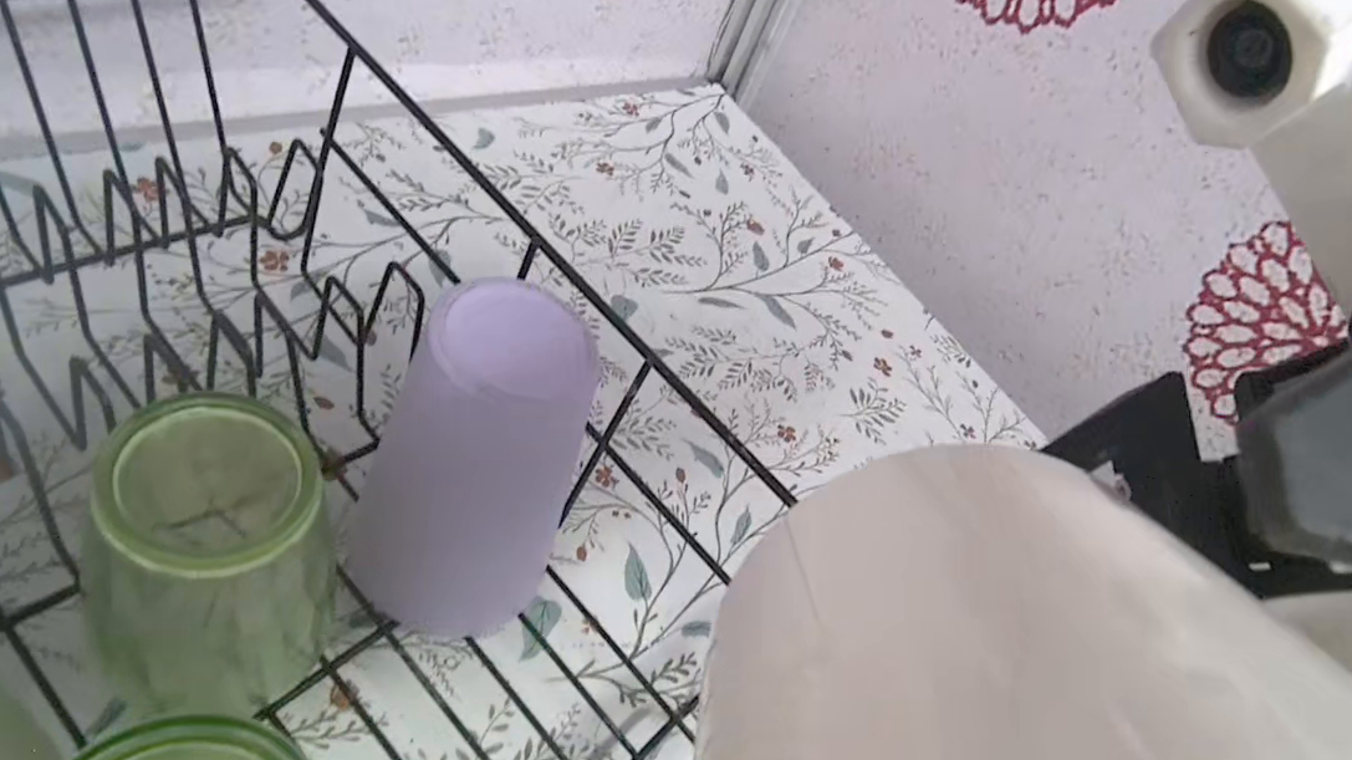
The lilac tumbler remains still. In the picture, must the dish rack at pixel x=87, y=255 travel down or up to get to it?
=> down
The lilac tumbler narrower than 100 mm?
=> yes
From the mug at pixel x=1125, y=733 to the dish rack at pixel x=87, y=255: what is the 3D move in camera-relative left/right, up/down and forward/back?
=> 344 mm to the left, 109 mm up, 349 mm forward
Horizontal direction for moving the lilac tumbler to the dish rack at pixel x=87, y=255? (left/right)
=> left
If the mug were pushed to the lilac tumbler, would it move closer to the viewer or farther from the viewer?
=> farther
